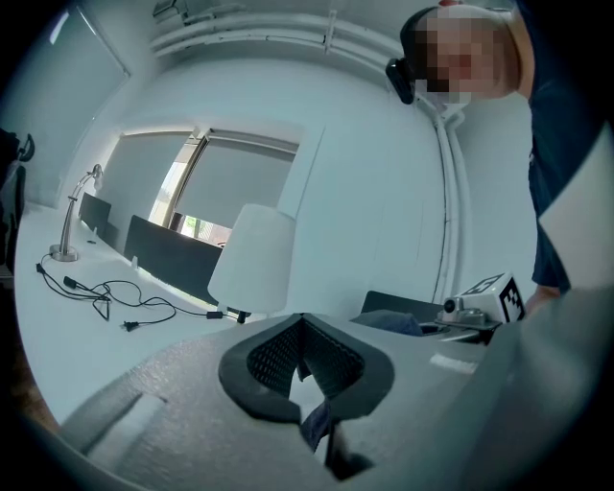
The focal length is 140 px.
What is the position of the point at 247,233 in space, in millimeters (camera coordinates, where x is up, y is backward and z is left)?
(17, -229, 97)

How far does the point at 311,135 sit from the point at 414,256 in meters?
0.930

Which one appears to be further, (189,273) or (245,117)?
(245,117)

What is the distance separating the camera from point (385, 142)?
2.576ft

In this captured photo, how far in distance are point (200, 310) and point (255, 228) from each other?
492 millimetres

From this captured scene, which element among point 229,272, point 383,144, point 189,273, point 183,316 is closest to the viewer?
point 229,272

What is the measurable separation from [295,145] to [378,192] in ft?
2.046

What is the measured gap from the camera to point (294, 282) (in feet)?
2.119

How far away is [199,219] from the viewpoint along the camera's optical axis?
792 mm

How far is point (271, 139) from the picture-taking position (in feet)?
2.801

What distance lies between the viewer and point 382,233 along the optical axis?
2.357 ft

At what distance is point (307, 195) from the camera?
685mm

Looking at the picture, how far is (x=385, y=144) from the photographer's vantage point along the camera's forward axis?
0.783 m

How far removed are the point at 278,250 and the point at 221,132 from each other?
1.165m

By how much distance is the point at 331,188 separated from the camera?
2.307ft

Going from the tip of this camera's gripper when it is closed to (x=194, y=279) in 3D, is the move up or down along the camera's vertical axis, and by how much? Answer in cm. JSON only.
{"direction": "down", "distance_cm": 9.6}

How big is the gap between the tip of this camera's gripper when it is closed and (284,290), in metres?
0.157

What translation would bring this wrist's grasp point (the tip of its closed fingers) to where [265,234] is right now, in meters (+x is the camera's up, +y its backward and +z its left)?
(0.069, -0.124, 0.075)

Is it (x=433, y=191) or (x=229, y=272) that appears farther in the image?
(x=433, y=191)

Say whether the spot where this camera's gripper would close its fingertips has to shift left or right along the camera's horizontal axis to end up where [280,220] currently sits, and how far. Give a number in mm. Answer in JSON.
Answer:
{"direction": "left", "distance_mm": 51}

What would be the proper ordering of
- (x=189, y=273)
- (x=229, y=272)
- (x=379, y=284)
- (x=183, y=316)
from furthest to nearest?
(x=379, y=284)
(x=189, y=273)
(x=183, y=316)
(x=229, y=272)

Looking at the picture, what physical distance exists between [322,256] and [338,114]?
37.08 inches

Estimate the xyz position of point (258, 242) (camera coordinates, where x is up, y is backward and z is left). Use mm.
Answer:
(3, -230, 77)

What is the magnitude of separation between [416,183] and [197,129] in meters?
1.656

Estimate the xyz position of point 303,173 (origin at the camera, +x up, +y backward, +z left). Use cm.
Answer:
(35.7, -68.6, 1.0)

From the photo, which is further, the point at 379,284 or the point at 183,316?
the point at 379,284

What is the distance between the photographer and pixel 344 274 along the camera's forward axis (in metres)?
0.677
